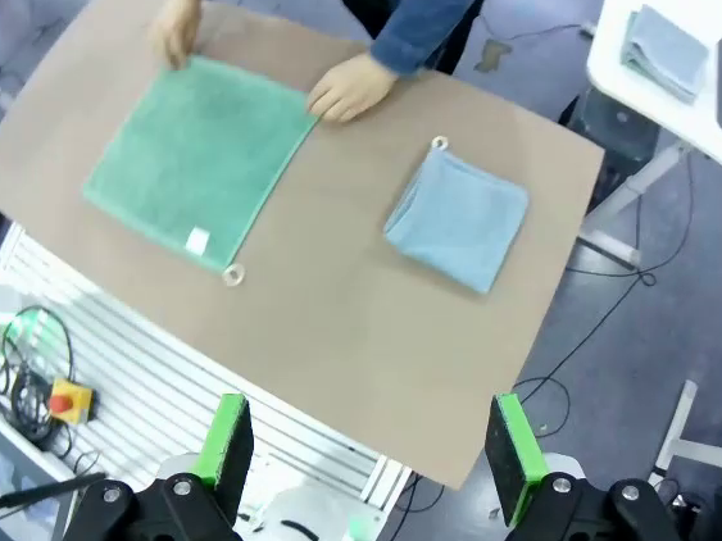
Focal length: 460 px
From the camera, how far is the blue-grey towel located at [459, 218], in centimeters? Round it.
66 centimeters.
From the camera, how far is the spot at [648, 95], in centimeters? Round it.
73 centimeters.
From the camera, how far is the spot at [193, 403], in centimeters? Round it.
79 centimeters.
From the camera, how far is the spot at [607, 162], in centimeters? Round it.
126 centimeters.
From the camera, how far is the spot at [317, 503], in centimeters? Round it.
69 centimeters.
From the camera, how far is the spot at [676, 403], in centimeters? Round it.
140 centimeters.
